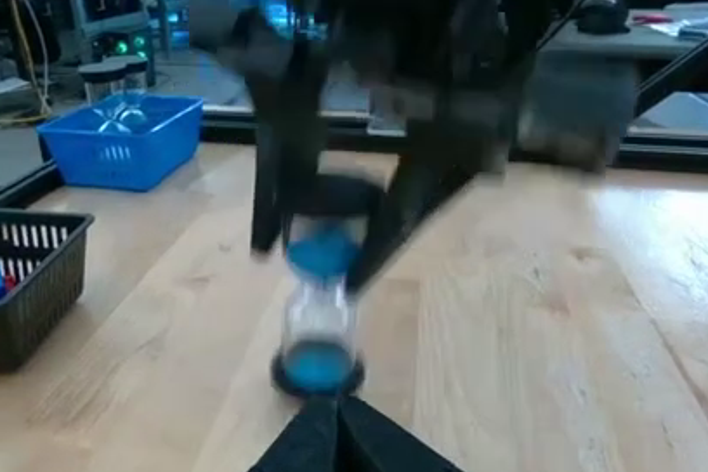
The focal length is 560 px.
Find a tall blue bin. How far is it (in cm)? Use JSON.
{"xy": [117, 153], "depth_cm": 50.9}
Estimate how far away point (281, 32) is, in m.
0.219
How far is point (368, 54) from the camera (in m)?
0.209
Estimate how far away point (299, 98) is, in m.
0.228
